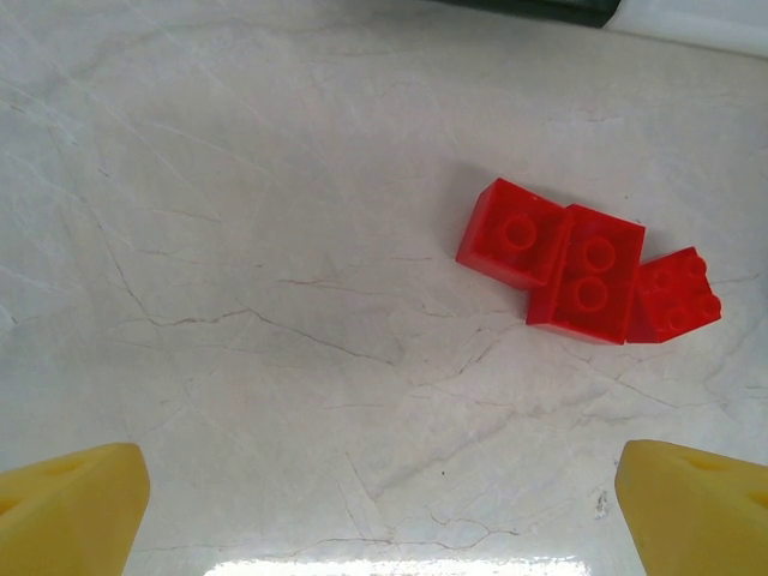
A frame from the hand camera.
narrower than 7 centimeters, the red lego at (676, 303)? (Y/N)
Y
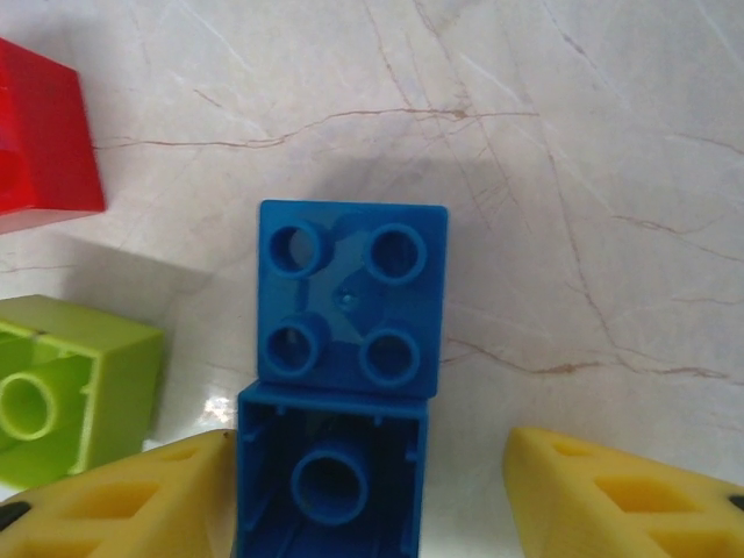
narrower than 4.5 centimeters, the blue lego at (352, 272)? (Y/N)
Y
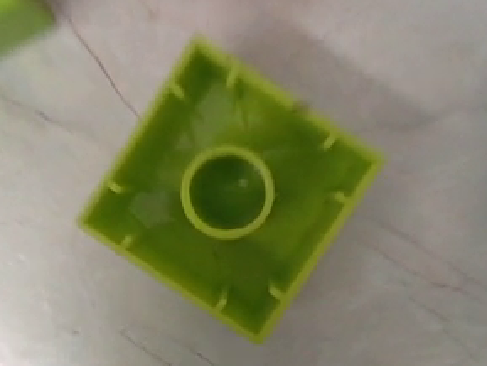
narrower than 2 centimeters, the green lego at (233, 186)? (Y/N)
N
